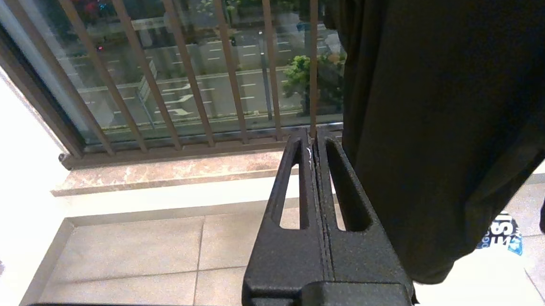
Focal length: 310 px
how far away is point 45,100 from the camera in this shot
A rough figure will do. About 1017 millimeters.
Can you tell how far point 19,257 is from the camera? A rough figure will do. About 1090 millimeters.
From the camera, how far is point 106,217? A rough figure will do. About 1292 millimeters.
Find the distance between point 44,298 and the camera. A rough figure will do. About 1157 millimeters.
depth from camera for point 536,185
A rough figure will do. About 1246 millimeters.
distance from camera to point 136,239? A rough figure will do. About 1263 millimeters.
